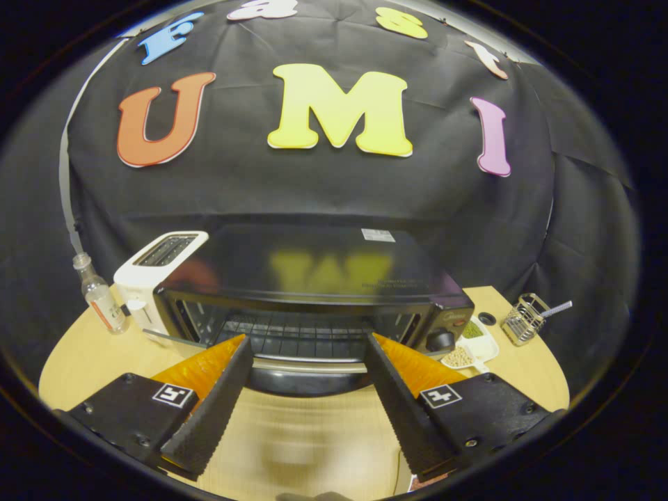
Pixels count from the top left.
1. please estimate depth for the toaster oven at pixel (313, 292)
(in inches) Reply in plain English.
From the viewpoint of this photo, the toaster oven at pixel (313, 292) is 7.8 inches away.
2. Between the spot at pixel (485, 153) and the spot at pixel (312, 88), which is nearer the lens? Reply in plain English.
Of the spot at pixel (485, 153) and the spot at pixel (312, 88), the one nearer the lens is the spot at pixel (312, 88).
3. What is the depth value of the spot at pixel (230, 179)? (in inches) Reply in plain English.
The spot at pixel (230, 179) has a depth from the camera of 18.0 inches.
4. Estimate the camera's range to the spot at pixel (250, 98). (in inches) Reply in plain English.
The distance between the lens and the spot at pixel (250, 98) is 15.2 inches.
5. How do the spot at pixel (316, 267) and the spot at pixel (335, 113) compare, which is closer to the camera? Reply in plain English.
Of the two, the spot at pixel (316, 267) and the spot at pixel (335, 113), the one nearest the camera is the spot at pixel (316, 267).
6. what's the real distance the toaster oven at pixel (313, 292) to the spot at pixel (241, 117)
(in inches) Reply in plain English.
distance from the toaster oven at pixel (313, 292) to the spot at pixel (241, 117) is roughly 19.5 inches
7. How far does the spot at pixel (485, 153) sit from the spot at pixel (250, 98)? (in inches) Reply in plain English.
The segment joining the spot at pixel (250, 98) and the spot at pixel (485, 153) has a length of 26.0 inches.
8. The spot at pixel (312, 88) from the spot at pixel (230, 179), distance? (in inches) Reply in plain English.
A string stretched from the spot at pixel (312, 88) to the spot at pixel (230, 179) would measure 13.3 inches.
